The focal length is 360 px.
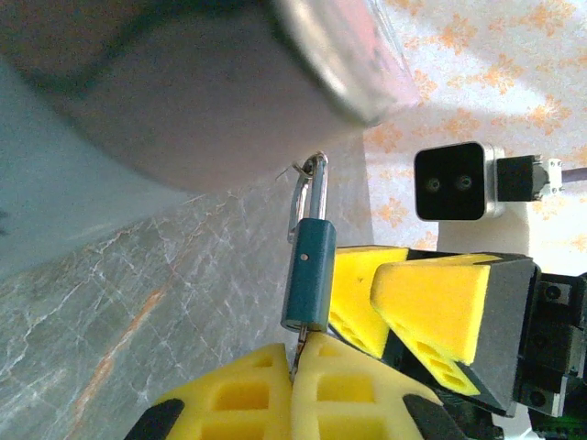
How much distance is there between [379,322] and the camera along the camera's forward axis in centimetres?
17.4

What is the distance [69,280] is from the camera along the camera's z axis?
0.384 ft

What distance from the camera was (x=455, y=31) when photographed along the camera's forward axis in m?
0.57

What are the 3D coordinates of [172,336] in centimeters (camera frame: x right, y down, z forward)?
(-5.2, 5.2, 16.1)

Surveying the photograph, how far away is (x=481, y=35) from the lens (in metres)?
0.56

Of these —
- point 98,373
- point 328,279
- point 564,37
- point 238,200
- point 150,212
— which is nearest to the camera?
point 328,279

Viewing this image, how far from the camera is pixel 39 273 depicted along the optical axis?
108 millimetres

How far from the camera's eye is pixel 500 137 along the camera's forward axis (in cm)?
58.6

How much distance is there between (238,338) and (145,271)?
8.7 centimetres

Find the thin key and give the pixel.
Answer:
(299, 348)

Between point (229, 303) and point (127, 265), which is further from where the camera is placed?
point (229, 303)

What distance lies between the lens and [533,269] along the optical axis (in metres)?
0.15

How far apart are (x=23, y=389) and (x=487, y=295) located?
0.486 feet

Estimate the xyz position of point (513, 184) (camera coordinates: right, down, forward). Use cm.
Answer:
(11.6, -1.9, 18.5)

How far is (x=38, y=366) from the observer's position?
107 millimetres

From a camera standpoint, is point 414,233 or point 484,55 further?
point 414,233

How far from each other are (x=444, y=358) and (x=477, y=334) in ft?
0.05

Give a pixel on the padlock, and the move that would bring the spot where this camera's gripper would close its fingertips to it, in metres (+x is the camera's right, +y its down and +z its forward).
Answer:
(310, 275), offset (0.004, -0.022, -0.010)
